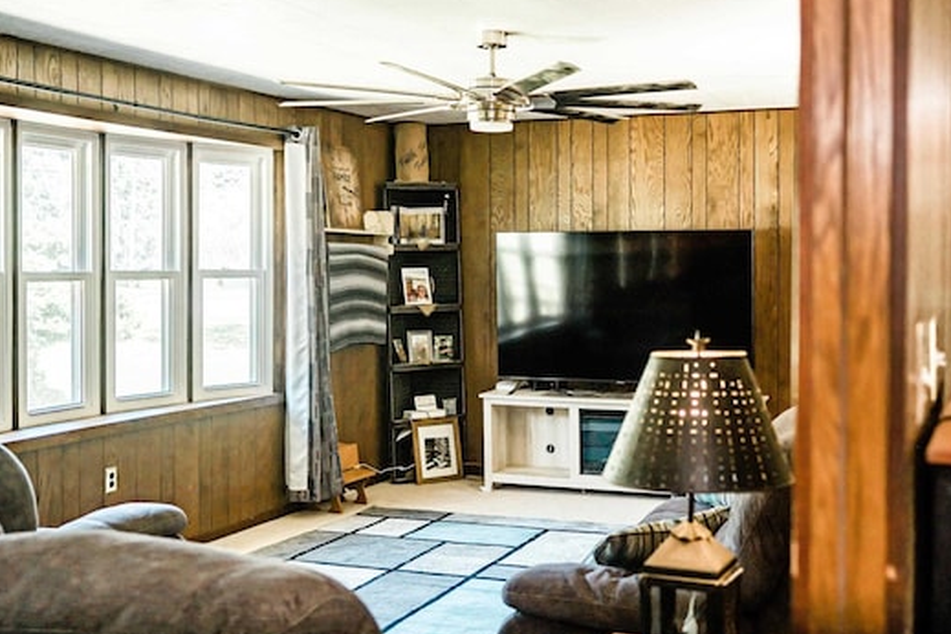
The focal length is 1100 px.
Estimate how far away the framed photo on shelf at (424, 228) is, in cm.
743.4
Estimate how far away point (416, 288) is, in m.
7.457
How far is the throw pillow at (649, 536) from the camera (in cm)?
316.6
